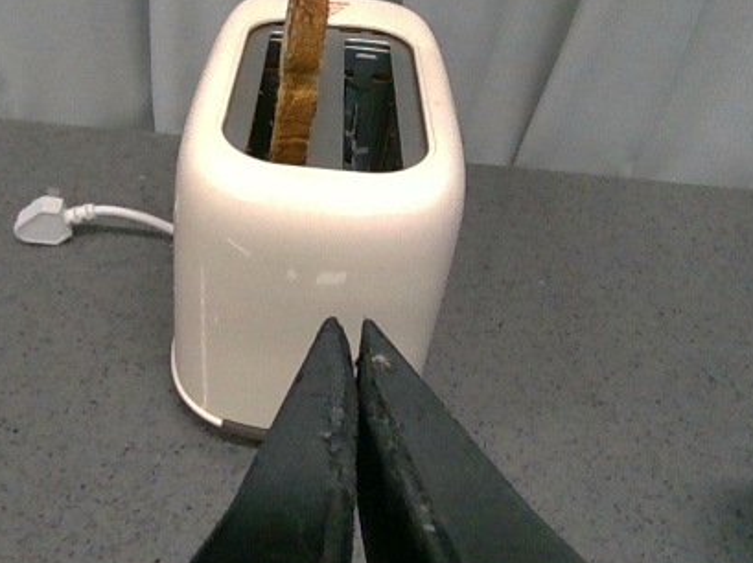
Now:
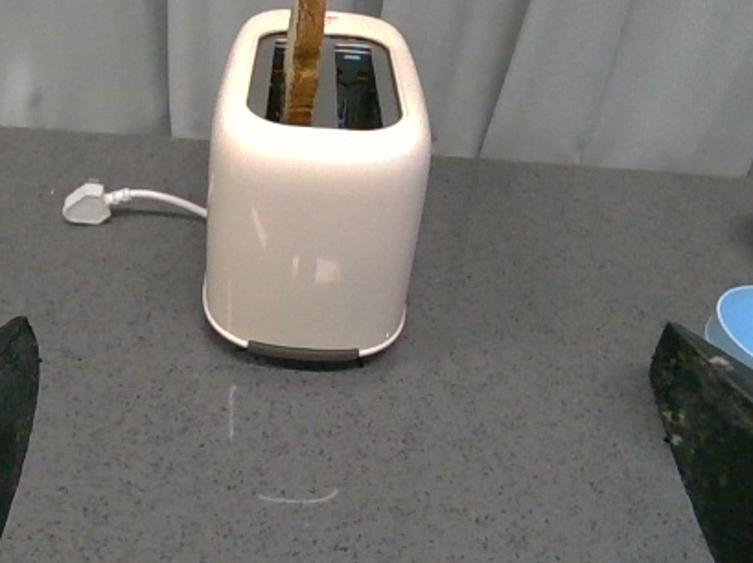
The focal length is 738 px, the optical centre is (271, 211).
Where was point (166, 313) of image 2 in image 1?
[128, 369]
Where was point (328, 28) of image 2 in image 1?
[337, 18]
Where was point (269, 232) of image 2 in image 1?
[249, 297]
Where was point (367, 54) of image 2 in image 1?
[385, 53]
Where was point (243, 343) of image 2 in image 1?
[217, 421]
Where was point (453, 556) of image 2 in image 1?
out of view
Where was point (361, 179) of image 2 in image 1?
[372, 237]
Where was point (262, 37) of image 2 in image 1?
[253, 29]
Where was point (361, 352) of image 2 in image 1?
hidden
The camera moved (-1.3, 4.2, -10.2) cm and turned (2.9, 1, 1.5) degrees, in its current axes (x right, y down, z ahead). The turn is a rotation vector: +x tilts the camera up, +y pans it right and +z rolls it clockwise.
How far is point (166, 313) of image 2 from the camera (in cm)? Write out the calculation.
In image 1: (128, 369)
Lens distortion: small
Corrected for the turn = (128, 369) rotated by (-2.9, -1, -1.5) degrees = (117, 413)
Shift in y = 413 - 313 = 100 px
Pixels from centre = 413 - 211 = 202 px
Depth = (focal length * move down - pixels from centre * move ahead) / shift = (738 * 4.2 - 202 * (-10.2)) / 100 = (3099.6 - (-2060.4)) / 100 = 5160 / 100 = 51.6 cm
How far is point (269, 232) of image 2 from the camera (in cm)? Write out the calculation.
In image 1: (249, 297)
Lens distortion: small
Corrected for the turn = (249, 297) rotated by (-2.9, -1, -1.5) degrees = (239, 336)
Shift in y = 336 - 232 = 104 px
Pixels from centre = 336 - 211 = 125 px
Depth = (focal length * move down - pixels from centre * move ahead) / shift = (738 * 4.2 - 125 * (-10.2)) / 104 = (3099.6 - (-1275)) / 104 = 4374.6 / 104 = 42.1 cm
